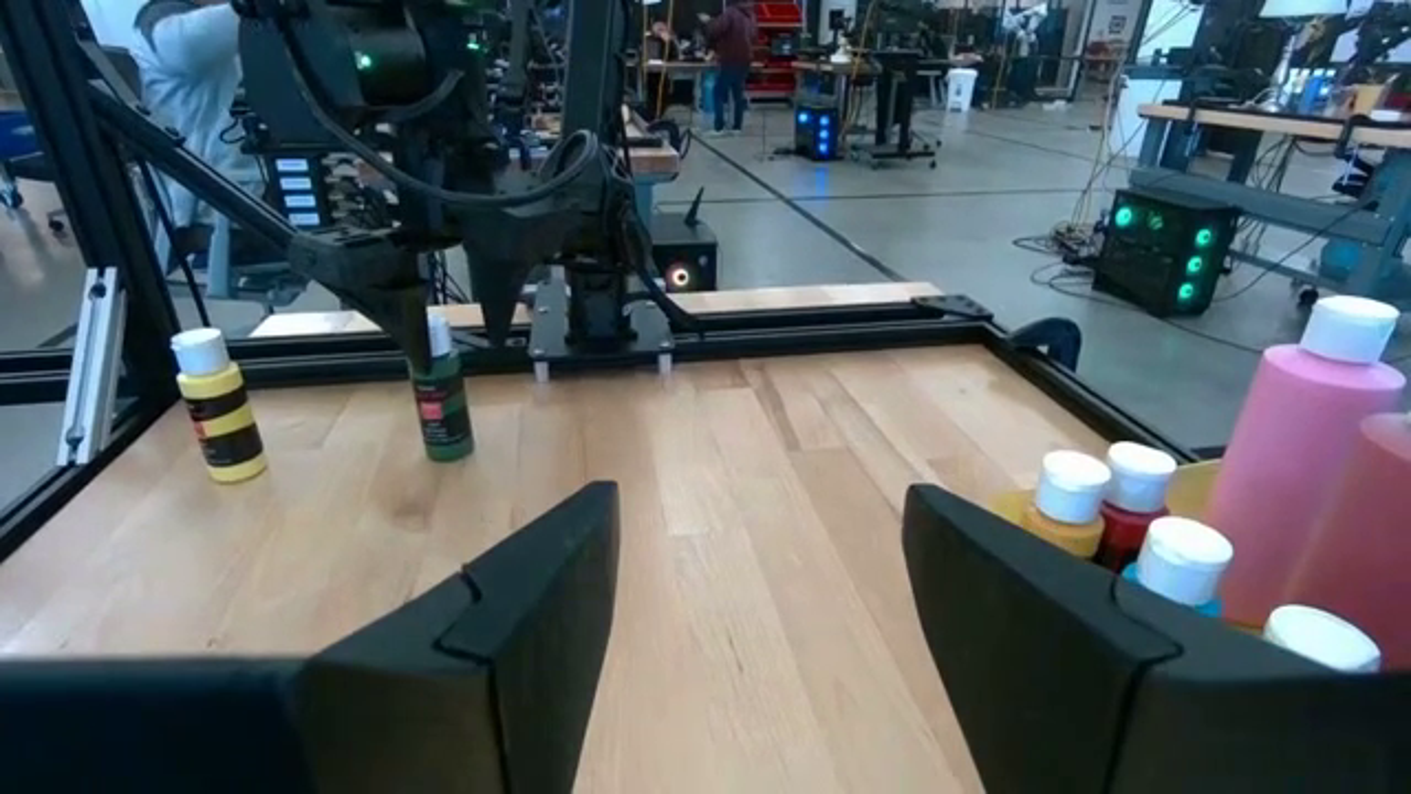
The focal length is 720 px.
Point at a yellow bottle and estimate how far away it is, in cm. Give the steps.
Position in the image: (208, 382)
Edges: (193, 331), (243, 479)
Size in the image = sqrt((243 - 193)^2 + (479 - 331)^2) = 156 px
Actual size ≈ 10.2 cm
Depth = focal length * actual size / size in the image = 720 * 10.2 / 156 = 47.1 cm
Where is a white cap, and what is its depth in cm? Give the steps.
Position in the image: (1350, 329)
Edges: (1339, 359), (1359, 299)
Size in the image = sqrt((1359 - 1339)^2 + (359 - 299)^2) = 63 px
Actual size ≈ 2.8 cm
Depth = focal length * actual size / size in the image = 720 * 2.8 / 63 = 32.0 cm
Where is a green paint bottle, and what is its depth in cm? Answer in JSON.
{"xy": [437, 384], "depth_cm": 47.4}
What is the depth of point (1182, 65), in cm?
344.6
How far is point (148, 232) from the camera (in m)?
0.545
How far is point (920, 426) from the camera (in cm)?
54.8
